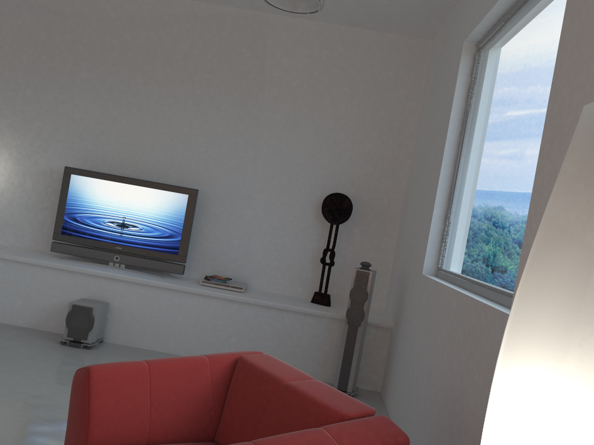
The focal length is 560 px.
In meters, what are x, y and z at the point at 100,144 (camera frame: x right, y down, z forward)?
(-2.05, -0.82, 5.83)

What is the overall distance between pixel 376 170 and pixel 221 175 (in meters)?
1.60

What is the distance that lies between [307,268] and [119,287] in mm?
1868

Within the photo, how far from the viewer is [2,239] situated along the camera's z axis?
19.2ft

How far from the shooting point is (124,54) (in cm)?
582

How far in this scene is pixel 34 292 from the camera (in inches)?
206

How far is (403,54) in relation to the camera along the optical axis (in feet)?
18.9

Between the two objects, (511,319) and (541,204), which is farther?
(541,204)

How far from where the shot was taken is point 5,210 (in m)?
5.85

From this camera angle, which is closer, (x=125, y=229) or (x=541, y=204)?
(x=541, y=204)

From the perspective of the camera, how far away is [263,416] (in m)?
2.40

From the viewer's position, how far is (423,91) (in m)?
5.71

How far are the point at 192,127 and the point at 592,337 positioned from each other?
522cm

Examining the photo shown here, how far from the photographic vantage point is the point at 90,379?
2.31 metres

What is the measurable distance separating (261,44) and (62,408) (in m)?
3.95

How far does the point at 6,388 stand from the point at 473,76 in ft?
13.0

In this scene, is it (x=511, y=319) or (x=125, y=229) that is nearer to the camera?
(x=511, y=319)

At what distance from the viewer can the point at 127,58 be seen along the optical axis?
5824 millimetres

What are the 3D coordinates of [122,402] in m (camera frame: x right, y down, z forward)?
(-0.73, 0.76, 2.35)

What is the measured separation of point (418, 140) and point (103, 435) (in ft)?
13.7

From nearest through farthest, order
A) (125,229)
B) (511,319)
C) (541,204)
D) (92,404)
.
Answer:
(511,319)
(541,204)
(92,404)
(125,229)

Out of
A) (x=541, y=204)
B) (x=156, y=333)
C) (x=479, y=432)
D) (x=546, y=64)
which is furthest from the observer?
(x=156, y=333)

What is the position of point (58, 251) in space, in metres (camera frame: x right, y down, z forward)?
(-2.39, 0.30, 5.59)
